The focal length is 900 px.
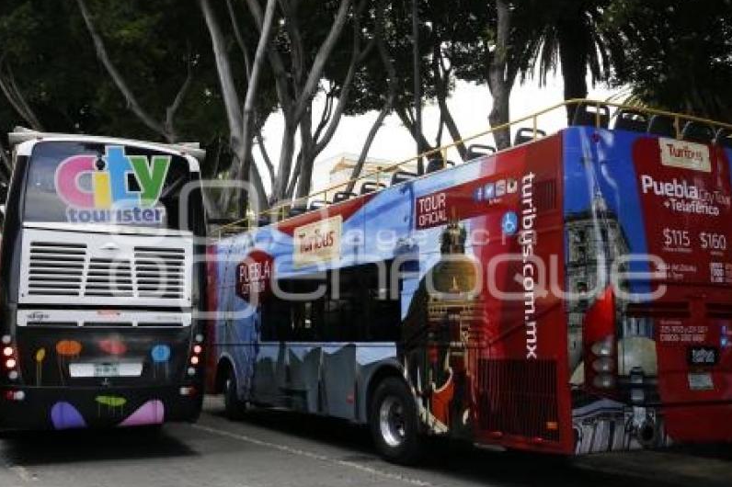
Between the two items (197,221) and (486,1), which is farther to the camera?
(486,1)

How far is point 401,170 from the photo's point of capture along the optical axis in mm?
10402

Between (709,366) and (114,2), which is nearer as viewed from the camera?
(709,366)

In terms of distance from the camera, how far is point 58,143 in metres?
10.2

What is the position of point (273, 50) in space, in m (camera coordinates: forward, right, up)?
(18.12, -1.85, 3.86)

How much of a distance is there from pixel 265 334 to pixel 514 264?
5.74 m

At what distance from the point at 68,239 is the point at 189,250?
1.40 metres

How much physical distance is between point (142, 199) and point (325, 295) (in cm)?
251

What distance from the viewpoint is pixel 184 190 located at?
1076 centimetres

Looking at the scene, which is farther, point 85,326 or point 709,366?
point 85,326

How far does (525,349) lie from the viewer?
798cm

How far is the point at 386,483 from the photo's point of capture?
875cm

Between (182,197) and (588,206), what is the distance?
511cm

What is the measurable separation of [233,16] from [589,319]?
13.2m

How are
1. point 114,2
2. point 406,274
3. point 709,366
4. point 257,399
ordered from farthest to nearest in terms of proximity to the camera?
point 114,2
point 257,399
point 406,274
point 709,366

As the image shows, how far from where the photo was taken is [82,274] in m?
10.0

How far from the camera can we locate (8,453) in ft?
35.1

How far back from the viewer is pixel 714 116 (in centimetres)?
1215

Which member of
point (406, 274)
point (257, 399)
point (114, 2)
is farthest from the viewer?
point (114, 2)

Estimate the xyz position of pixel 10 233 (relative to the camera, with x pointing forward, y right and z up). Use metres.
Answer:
(9.76, -3.84, 0.10)

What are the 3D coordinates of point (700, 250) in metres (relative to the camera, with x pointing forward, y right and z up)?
(8.08, 2.99, -0.06)

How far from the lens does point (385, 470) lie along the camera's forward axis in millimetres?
9487

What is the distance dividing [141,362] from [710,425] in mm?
6049
